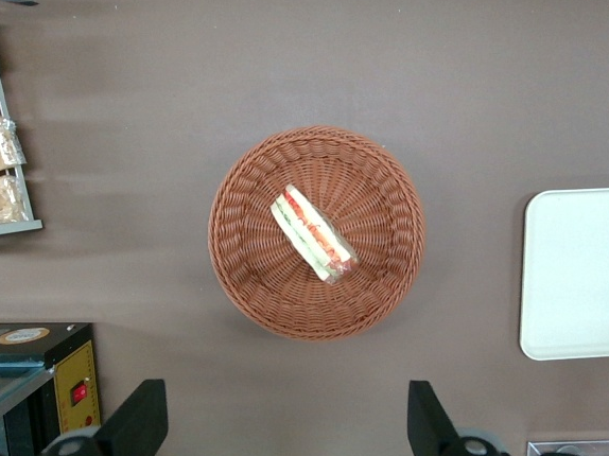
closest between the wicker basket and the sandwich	The sandwich.
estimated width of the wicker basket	11.4 inches.
